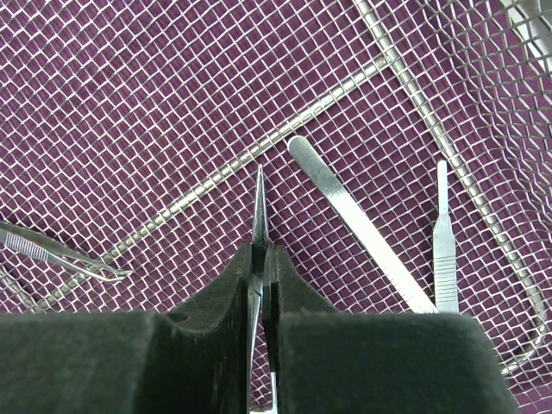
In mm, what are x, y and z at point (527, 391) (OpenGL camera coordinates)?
(122, -89, -164)

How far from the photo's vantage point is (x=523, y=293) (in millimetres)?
152

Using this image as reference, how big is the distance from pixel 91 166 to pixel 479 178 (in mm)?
168

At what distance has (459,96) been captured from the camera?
0.428 feet

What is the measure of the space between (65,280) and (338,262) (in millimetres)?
135

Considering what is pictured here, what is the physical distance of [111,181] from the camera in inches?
6.03

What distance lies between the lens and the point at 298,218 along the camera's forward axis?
0.15 meters

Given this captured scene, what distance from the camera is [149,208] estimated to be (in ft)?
0.51

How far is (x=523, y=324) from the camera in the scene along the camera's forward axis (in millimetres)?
156

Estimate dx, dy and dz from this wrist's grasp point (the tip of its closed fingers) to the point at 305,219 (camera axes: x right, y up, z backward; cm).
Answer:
(1.9, 1.3, 0.0)

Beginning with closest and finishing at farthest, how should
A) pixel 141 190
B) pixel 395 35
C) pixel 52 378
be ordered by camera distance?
pixel 52 378 → pixel 395 35 → pixel 141 190

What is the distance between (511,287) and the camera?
0.493ft

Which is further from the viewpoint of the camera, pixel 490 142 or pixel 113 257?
pixel 113 257

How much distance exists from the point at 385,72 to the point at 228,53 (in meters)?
0.06

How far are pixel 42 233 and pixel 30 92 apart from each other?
0.06 metres

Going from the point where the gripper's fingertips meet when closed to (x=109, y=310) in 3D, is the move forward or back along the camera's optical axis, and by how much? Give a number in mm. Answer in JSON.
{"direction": "forward", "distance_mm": 22}

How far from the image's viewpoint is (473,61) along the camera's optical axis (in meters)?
0.12

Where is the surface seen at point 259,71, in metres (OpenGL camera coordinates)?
(-0.007, 0.055, -0.135)

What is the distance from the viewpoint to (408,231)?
14.7 cm

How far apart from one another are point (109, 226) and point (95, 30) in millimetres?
83

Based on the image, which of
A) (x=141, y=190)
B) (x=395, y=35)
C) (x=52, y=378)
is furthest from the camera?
(x=141, y=190)

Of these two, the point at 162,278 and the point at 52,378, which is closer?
the point at 52,378

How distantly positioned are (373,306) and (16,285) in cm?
17.9

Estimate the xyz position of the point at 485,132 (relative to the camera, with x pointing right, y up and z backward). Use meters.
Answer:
(0.082, 0.030, -0.133)

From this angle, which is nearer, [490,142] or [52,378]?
[52,378]

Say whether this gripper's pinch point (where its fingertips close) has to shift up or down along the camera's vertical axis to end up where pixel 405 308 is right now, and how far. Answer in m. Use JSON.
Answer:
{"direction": "down", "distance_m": 0.028}

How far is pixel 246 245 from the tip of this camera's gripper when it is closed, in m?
0.01
